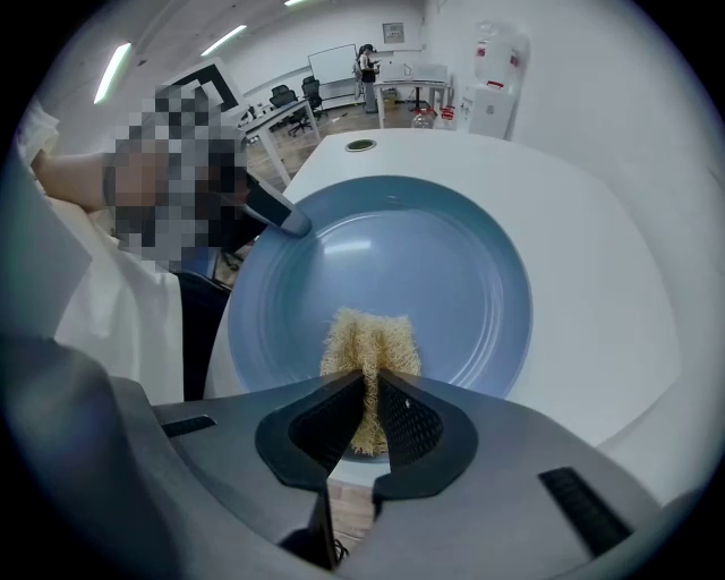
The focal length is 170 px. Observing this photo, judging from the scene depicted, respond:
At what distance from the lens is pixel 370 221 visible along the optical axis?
0.185 meters

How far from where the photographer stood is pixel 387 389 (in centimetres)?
8.9

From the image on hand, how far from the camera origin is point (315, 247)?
0.596 ft

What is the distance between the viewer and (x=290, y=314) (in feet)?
0.503

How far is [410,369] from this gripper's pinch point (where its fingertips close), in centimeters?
3.4

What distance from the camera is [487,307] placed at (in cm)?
12.9

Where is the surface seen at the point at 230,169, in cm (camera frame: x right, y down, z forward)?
(-10.7, -9.1, 9.2)

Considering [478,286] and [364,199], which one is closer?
[478,286]

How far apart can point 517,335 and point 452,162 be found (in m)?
0.280

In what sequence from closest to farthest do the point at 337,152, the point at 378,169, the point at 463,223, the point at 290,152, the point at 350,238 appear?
the point at 463,223 → the point at 350,238 → the point at 378,169 → the point at 337,152 → the point at 290,152

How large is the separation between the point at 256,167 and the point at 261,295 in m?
3.371

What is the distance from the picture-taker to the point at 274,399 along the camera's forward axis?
6.1 centimetres

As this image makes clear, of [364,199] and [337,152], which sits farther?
[337,152]

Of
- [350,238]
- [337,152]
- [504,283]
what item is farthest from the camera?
[337,152]

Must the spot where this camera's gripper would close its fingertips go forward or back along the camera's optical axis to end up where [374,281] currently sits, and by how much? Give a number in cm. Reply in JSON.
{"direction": "forward", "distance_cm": 4.9}

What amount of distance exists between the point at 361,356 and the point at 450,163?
1.019 feet

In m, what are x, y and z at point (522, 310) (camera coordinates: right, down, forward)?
(0.114, 0.016, 0.103)

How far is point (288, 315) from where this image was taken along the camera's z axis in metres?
0.153

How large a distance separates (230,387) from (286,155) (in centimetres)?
321.2

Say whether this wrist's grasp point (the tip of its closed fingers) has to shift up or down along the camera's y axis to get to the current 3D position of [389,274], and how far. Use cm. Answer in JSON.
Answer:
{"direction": "up", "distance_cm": 6.6}

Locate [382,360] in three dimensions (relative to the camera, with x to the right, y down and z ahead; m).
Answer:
(0.008, 0.049, 0.111)

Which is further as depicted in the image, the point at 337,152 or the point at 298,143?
the point at 298,143

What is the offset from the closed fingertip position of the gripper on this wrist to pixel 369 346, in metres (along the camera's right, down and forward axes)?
(0.006, -0.014, 0.008)

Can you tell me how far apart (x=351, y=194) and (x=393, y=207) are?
50 millimetres

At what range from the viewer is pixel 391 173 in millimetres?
231

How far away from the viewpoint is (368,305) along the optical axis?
0.480 feet

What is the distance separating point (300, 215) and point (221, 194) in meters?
0.075
